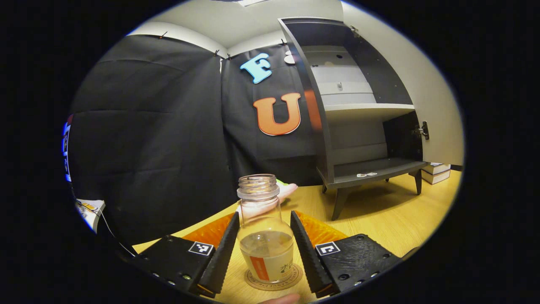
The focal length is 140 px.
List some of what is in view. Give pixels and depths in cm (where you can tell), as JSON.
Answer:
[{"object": "clear plastic bottle", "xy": [265, 236]}, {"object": "dark grey cabinet", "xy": [363, 139], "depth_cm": 45.6}, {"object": "round brown coaster", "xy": [274, 285]}, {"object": "light wooden table", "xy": [392, 219]}]

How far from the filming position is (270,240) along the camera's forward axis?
0.322 ft

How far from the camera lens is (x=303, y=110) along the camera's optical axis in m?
0.693

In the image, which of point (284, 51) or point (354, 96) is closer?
point (354, 96)

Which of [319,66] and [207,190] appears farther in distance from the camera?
[207,190]

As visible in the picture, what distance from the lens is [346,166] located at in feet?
1.394

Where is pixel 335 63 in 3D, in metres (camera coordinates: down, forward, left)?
(-0.510, 0.468, -0.335)

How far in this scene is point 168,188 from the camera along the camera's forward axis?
1.804 feet

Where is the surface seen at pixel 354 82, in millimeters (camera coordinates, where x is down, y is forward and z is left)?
(-372, 449, -395)

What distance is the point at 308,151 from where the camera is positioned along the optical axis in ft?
2.220

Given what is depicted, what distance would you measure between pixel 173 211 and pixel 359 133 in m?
1.006

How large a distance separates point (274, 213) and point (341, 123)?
45.1 cm

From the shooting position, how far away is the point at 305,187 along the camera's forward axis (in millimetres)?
642

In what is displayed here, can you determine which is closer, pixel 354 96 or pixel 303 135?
pixel 354 96

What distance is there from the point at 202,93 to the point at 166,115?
0.308 metres

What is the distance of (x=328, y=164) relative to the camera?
0.273 meters

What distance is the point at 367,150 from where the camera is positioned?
451mm

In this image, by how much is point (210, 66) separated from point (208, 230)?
117.2 centimetres
